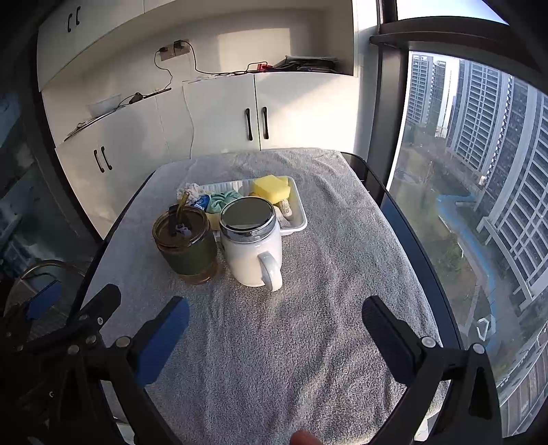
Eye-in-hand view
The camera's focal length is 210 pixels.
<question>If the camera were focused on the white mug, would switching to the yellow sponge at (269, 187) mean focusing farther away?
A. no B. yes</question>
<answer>B</answer>
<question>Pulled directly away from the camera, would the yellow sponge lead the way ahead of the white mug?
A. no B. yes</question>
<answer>B</answer>
